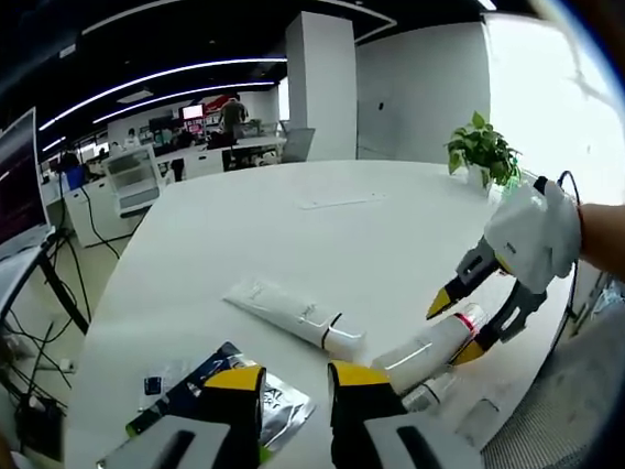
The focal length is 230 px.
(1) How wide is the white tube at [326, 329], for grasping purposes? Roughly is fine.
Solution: 4 cm
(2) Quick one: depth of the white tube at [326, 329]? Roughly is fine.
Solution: 23 cm or so.
